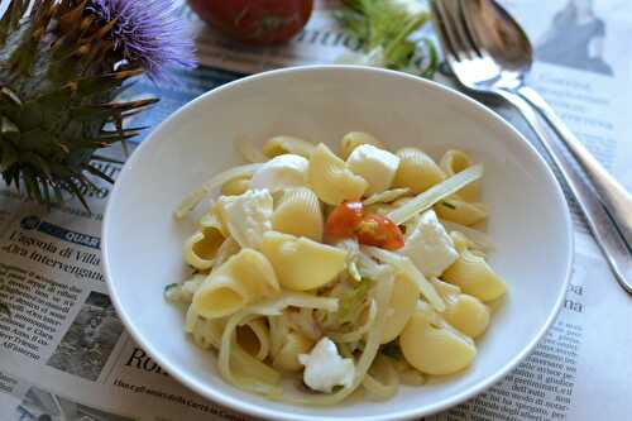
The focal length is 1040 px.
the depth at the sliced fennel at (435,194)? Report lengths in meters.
0.50
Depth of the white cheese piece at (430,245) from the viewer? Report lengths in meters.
0.47
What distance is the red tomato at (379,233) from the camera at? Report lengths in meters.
0.47
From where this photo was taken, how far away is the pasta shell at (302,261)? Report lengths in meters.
0.45
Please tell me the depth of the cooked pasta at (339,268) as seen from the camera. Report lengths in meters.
0.45
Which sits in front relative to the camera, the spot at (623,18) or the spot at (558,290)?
spot at (558,290)
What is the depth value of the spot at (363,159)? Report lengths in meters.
0.50
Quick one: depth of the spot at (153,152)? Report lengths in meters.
0.51
